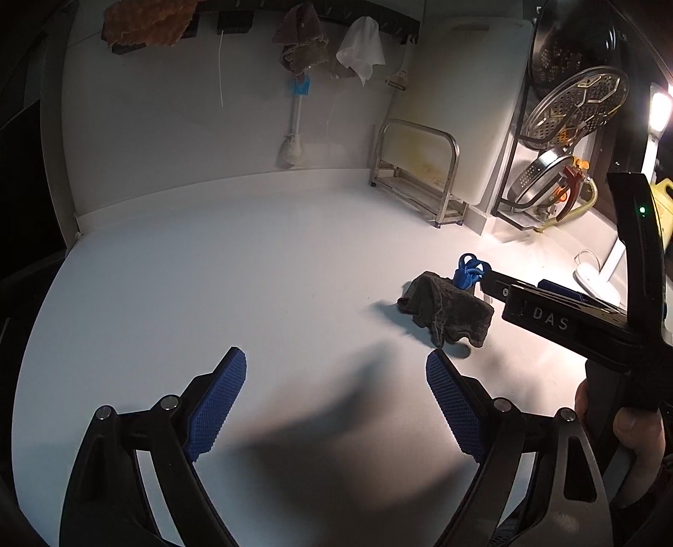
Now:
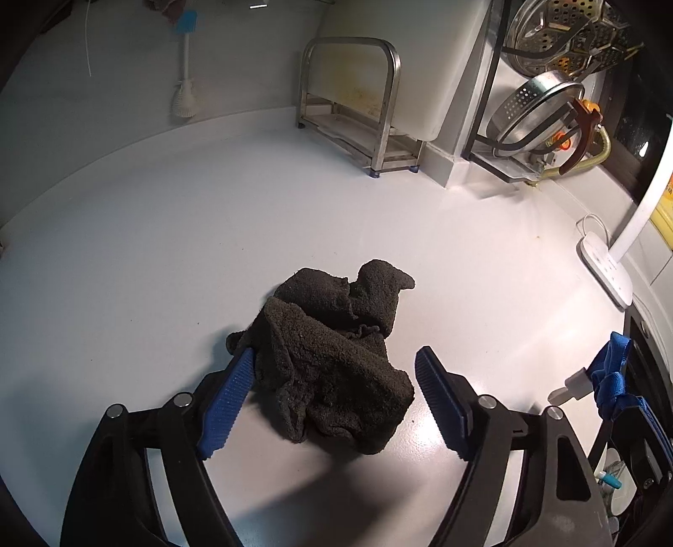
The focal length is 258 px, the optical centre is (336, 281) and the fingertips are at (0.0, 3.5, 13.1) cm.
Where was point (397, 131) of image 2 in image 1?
[453, 197]
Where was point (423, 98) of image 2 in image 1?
[472, 177]
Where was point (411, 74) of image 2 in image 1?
[463, 157]
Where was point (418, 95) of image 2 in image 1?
[469, 175]
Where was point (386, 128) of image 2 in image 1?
[448, 195]
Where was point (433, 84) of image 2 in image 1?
[478, 168]
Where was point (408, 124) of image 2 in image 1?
[461, 193]
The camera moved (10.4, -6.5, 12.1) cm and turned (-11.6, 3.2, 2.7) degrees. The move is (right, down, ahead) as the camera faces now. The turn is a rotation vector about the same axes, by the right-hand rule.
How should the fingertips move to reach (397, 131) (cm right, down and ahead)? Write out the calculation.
In image 1: (453, 197)
Lens distortion: too large to triangulate
Depth ≈ 24.6 cm
Right of the camera ≈ 6.7 cm
Down from the camera ≈ -16.7 cm
Offset = (right, down, depth) − fingertips = (6.7, -16.7, 24.6) − (0.0, 3.5, 13.1) = (6.7, -20.2, 11.5) cm
Between the fingers? no
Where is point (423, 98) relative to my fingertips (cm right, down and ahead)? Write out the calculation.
In image 1: (472, 177)
Lens distortion: too large to triangulate
Depth ≈ 19.3 cm
Right of the camera ≈ 8.4 cm
Down from the camera ≈ -17.8 cm
Offset = (right, down, depth) − fingertips = (8.4, -17.8, 19.3) − (0.0, 3.5, 13.1) = (8.4, -21.3, 6.2) cm
Between the fingers? no
